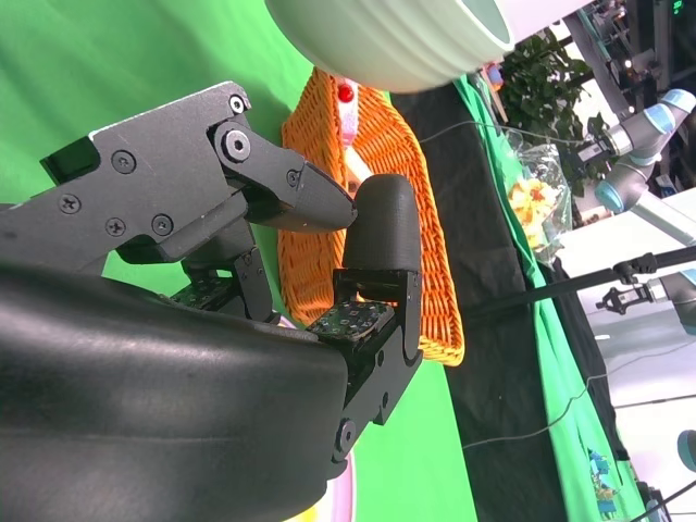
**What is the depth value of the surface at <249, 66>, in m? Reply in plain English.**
The camera sees the surface at <249, 66> at a depth of 0.416 m.

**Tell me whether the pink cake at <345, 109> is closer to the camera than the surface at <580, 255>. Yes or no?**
Yes.

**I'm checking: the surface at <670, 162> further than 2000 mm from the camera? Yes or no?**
Yes.

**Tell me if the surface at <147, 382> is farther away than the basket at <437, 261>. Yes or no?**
No.

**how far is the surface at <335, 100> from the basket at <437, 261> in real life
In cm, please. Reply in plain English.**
The distance from the basket at <437, 261> to the surface at <335, 100> is 19.2 cm.

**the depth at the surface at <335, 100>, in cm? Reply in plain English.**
The surface at <335, 100> sits 33.8 cm from the camera.

